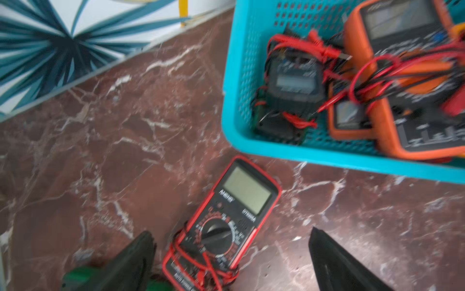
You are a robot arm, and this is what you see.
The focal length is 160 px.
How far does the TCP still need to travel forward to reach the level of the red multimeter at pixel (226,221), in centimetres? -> That'd be 9.6 cm.
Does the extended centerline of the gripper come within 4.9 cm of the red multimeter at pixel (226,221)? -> no
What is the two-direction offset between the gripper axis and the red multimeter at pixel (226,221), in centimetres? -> The gripper should go 0.7 cm left and 10.6 cm down.
